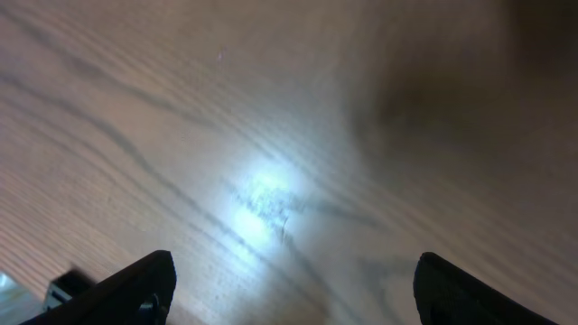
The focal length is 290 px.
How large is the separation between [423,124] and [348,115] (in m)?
0.049

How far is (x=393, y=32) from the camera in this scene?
0.188 m

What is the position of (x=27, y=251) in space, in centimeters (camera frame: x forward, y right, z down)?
(30.0, -27.3, 9.2)

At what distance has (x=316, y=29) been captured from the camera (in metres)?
0.198

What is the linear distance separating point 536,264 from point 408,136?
0.391 ft

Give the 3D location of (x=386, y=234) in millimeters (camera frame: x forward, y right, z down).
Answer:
(212, 69, 52)

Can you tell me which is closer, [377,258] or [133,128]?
[377,258]

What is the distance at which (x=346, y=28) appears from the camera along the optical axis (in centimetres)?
19.4

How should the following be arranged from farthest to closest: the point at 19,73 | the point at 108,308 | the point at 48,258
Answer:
the point at 48,258
the point at 19,73
the point at 108,308

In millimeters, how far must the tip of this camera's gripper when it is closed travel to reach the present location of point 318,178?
125

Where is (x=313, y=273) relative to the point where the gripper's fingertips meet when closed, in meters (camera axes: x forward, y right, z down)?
(0.135, 0.019, 0.054)

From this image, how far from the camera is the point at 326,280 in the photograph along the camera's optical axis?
229 millimetres

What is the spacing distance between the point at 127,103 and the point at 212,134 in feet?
0.264

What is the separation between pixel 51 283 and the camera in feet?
0.896

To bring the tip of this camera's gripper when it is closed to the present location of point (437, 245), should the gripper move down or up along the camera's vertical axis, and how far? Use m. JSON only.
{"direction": "down", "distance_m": 0.024}

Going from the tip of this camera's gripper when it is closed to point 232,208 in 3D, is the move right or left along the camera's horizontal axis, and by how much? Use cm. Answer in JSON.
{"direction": "left", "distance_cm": 4.6}

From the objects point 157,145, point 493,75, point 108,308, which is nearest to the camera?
point 108,308

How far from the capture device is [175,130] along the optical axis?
236mm

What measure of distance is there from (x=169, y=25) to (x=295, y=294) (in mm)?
233

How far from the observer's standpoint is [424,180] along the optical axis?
199 mm

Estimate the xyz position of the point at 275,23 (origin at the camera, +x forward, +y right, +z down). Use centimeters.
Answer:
(20.4, -1.1, -9.8)

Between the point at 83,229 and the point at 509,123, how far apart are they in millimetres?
360

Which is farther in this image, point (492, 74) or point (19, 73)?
point (19, 73)

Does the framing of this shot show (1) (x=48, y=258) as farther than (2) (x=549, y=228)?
Yes

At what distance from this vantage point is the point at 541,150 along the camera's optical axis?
18.0 centimetres

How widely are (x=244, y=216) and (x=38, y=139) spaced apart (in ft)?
0.697

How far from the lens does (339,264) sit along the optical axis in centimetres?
22.4
